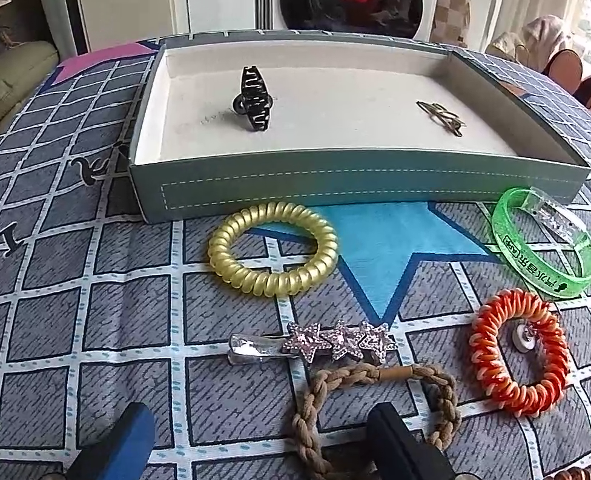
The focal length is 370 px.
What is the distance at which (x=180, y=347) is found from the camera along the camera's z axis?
0.132 metres

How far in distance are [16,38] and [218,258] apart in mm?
1224

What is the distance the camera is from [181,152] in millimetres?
220

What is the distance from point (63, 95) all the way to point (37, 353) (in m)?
0.308

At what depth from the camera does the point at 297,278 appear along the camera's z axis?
0.149 meters

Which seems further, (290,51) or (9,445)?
(290,51)

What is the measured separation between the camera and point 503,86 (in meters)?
0.288

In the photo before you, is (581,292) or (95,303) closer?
(95,303)

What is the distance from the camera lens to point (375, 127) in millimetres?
253

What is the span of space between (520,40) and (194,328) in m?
1.268

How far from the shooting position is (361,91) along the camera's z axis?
30.0 centimetres

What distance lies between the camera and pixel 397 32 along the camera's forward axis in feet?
3.936

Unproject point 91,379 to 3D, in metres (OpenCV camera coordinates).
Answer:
(-0.077, 0.050, 0.118)

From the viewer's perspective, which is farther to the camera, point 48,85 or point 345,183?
point 48,85

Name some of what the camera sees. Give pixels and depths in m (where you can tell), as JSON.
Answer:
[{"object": "braided tan band", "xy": [309, 423]}, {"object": "orange-and-white coil tie", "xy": [519, 360]}, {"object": "quilted cloth", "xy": [26, 393], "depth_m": 0.112}, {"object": "glossy yellow coil tie", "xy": [272, 249]}, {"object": "glittery star clip", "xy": [310, 345], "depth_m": 0.129}, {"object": "shallow grey-green tray", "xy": [347, 187], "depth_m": 0.185}]

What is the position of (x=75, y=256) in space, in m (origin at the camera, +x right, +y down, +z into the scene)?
(-0.108, 0.004, 0.163)

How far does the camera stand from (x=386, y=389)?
0.412 feet

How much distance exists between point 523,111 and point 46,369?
0.373 metres
